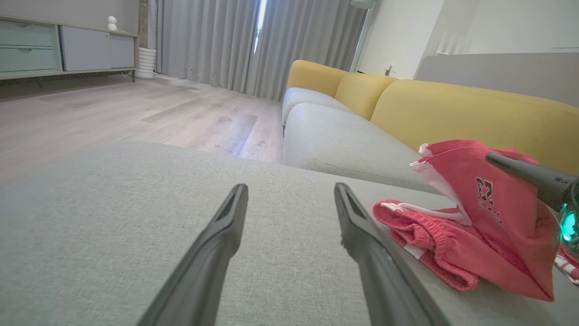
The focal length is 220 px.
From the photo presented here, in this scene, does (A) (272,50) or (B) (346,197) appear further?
(A) (272,50)

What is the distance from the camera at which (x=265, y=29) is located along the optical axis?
10.362 ft

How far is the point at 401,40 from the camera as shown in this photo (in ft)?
6.605

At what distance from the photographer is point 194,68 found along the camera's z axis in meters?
3.328

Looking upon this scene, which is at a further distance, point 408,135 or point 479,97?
point 408,135

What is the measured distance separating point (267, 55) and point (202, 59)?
968 mm

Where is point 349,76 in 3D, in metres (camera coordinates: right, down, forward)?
(0.636, -1.021, 2.331)

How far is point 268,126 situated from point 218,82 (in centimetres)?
190.5

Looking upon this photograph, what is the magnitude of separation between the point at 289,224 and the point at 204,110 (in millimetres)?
2058

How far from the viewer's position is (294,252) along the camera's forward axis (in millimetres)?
238

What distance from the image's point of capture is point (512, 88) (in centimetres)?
96.9

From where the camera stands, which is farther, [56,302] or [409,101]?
[409,101]

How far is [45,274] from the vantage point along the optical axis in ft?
0.532

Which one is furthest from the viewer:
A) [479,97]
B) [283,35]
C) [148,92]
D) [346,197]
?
[283,35]

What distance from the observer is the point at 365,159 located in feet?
2.300

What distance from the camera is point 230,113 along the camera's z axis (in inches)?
86.28

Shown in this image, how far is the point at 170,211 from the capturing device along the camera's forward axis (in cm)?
25.3

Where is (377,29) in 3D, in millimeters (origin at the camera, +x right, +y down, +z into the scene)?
(1059, -1750, 2640)

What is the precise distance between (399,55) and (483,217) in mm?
2246

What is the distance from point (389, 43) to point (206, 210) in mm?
2679

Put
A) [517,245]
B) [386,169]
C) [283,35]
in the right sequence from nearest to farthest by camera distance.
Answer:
1. [517,245]
2. [386,169]
3. [283,35]

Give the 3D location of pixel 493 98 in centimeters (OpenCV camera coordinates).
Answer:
(73.5, -26.8, 76.8)

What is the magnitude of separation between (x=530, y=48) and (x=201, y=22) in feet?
11.635
